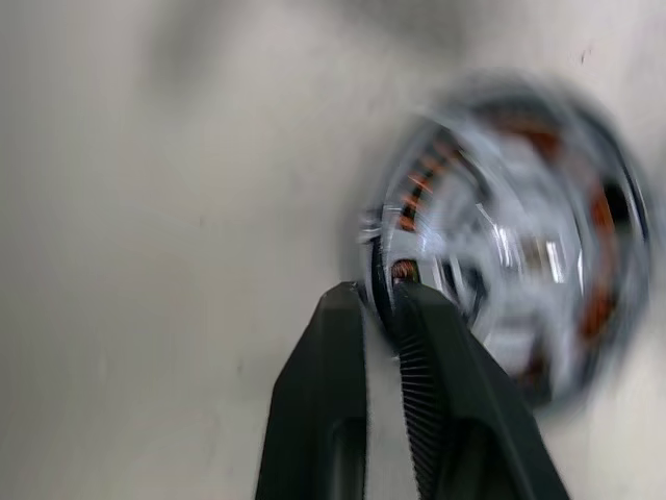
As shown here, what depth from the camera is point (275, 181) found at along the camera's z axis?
118 millimetres

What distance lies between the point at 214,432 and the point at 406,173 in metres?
0.086

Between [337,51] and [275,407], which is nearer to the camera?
[275,407]

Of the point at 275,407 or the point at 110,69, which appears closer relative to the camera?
the point at 275,407

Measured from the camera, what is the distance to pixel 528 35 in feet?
0.454

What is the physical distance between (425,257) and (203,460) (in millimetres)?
79

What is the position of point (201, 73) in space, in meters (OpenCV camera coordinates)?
(-0.036, -0.049, 0.114)

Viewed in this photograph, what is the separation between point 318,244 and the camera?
11.8cm

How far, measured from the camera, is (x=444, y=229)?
0.361ft

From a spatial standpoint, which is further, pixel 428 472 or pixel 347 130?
pixel 347 130

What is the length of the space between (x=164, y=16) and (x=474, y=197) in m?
0.098

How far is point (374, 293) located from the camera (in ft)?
0.359

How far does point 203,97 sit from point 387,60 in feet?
0.188

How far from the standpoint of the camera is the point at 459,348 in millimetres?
68

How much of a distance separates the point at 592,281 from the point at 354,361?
0.085 metres

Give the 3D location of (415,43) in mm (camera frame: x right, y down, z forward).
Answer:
(27, -66, 130)

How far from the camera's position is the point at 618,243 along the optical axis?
122 millimetres

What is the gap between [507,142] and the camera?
4.45 inches

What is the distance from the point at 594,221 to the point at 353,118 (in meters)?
0.076

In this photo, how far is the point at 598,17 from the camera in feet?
0.494

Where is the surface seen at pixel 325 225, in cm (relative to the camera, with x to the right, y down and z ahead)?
(-0.1, -0.7, 11.9)
